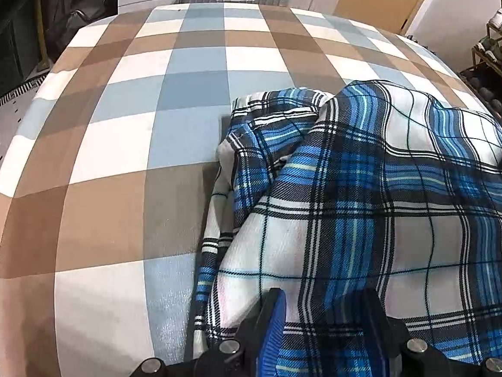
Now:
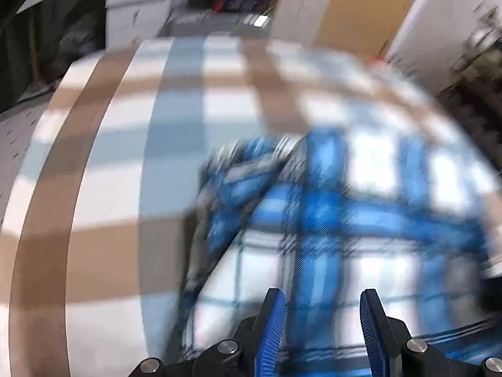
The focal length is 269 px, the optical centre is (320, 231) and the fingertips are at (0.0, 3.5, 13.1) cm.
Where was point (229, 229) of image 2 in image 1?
[254, 188]
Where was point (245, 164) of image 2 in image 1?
[274, 117]
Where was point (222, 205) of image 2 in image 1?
[248, 159]
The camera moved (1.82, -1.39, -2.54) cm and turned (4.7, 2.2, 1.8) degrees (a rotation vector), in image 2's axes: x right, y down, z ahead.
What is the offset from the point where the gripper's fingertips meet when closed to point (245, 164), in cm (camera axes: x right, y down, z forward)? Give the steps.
Match in image 1: (274, 117)
Lens distortion: too large to triangulate
Depth by eye ≈ 21.1 cm
Right of the camera ≈ -6.2 cm
Down from the camera ≈ -5.5 cm
Offset = (right, down, depth) − fingertips = (-6.2, -5.5, 21.1) − (0.0, 3.5, 13.1) = (-6.2, -9.0, 8.0) cm
Between the fingers? no
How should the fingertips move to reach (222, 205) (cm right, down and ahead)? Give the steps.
Match in image 1: (248, 159)
Lens distortion: too large to triangulate
Depth by eye ≈ 18.7 cm
Right of the camera ≈ -7.1 cm
Down from the camera ≈ -1.9 cm
Offset = (right, down, depth) − fingertips = (-7.1, -1.9, 18.7) − (0.0, 3.5, 13.1) = (-7.1, -5.4, 5.6) cm
Between the fingers? no
